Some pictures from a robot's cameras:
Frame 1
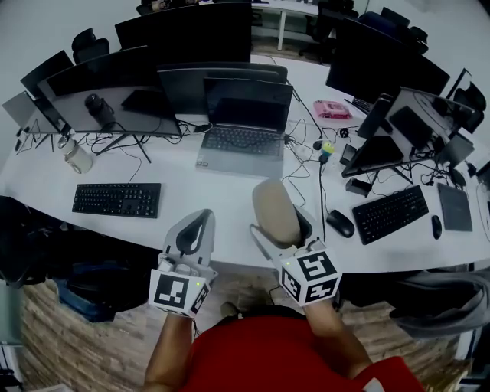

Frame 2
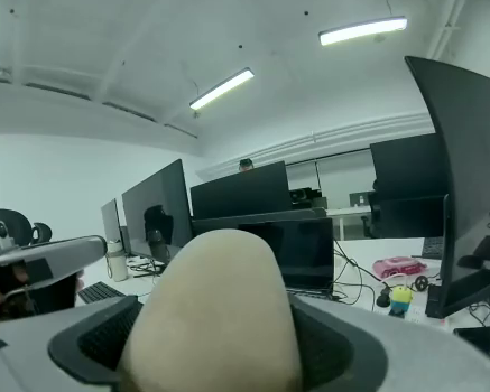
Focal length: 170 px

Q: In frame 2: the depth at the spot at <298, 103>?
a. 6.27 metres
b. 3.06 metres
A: b.
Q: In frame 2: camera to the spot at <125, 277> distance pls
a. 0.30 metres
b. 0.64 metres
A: b.
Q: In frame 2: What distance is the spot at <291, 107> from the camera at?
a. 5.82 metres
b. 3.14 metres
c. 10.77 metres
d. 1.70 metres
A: b.
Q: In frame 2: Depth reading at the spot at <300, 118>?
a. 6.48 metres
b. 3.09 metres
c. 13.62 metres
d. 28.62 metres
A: b.
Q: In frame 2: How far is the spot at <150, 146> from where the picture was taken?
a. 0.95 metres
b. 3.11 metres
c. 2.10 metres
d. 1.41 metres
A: b.
